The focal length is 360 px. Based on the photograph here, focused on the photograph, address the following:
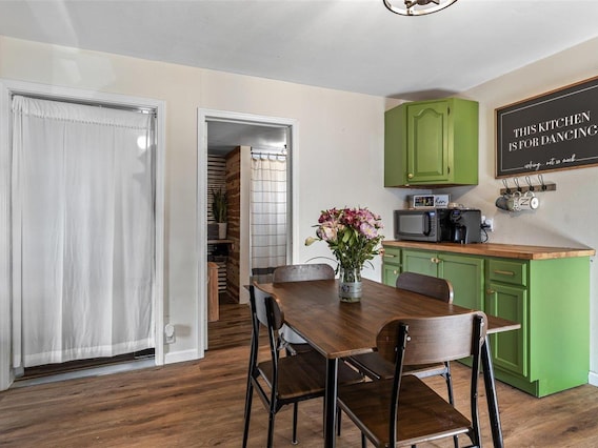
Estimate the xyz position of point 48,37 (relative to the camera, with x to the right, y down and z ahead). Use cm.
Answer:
(-170, -127, 243)

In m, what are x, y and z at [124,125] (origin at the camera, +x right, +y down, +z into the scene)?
(-1.35, -0.76, 2.77)

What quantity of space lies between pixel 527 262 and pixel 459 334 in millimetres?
1449

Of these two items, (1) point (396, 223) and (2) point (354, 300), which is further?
(1) point (396, 223)

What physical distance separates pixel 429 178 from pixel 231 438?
2.60 meters

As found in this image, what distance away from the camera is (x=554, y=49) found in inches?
101

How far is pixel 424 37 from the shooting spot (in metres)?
2.38

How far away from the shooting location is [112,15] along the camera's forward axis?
2.15 meters

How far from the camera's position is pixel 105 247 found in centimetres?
272

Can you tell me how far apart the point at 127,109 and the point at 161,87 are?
0.32 m

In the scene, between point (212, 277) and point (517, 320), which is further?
point (212, 277)

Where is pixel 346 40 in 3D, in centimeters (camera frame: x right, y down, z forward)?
(33, -126, 243)

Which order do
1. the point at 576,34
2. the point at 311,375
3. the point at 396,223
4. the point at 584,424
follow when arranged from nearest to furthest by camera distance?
the point at 311,375
the point at 584,424
the point at 576,34
the point at 396,223

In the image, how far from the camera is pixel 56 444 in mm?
1855

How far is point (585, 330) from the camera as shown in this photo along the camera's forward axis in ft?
8.01

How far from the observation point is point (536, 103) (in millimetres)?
2753

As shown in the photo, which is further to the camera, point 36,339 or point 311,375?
point 36,339

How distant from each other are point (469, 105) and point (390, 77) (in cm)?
78

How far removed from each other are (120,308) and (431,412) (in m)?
2.40

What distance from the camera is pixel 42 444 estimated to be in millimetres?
1855

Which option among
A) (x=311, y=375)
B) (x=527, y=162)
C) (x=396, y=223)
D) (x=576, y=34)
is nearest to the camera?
(x=311, y=375)

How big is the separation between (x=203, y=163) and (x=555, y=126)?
8.95 feet

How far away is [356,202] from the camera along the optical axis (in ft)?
11.6
